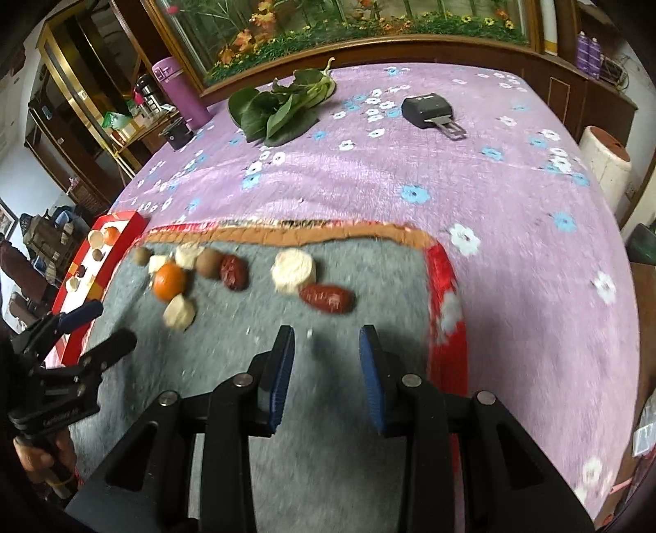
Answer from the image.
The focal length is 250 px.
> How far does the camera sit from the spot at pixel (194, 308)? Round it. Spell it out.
Eighteen centimetres
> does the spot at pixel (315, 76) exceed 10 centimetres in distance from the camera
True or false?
True
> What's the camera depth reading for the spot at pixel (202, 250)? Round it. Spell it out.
Twenty centimetres
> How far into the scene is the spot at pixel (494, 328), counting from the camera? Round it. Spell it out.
Twelve centimetres
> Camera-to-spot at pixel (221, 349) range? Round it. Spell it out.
Sixteen centimetres
